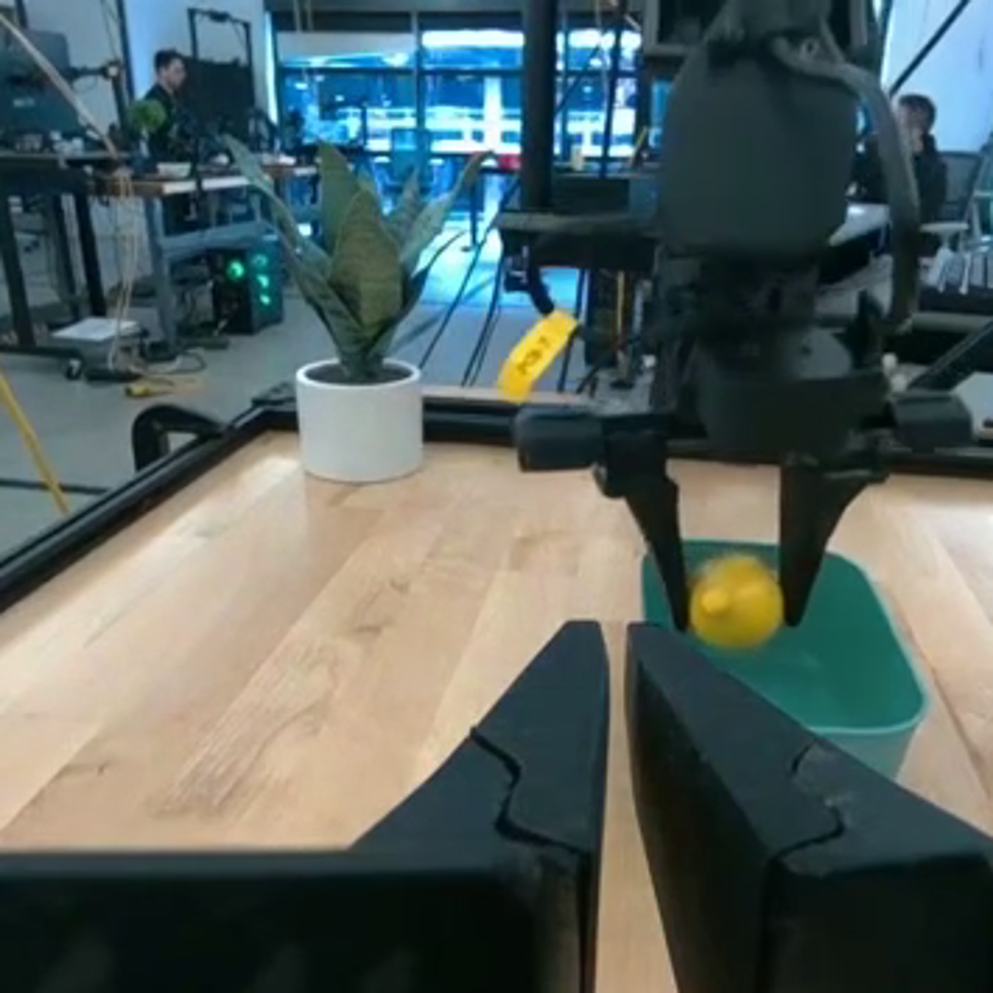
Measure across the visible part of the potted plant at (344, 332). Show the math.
Actual span ≈ 21.4 cm
Endpoints: (336, 478), (353, 174)
Span in pixels = sqrt((353 - 336)^2 + (478 - 174)^2) = 304 px
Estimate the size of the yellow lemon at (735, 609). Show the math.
Actual span ≈ 3.9 cm
Endpoints: (735, 555), (735, 647)
Span in pixels = 647 - 555 = 92 px
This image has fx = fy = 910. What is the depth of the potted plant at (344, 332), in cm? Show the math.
Depth = focal length * actual span / span in pixels = 910 * 21.4 / 304 = 64.1 cm
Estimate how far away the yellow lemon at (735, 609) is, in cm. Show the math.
Depth = focal length * actual span / span in pixels = 910 * 3.9 / 92 = 38.6 cm
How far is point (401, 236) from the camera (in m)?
0.65
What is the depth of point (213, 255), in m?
4.53
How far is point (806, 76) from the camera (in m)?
0.26
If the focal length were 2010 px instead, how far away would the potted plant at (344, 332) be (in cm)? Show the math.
Depth = focal length * actual span / span in pixels = 2010 * 21.4 / 304 = 141.5 cm
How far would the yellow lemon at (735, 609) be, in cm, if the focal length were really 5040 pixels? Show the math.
Depth = focal length * actual span / span in pixels = 5040 * 3.9 / 92 = 213.7 cm
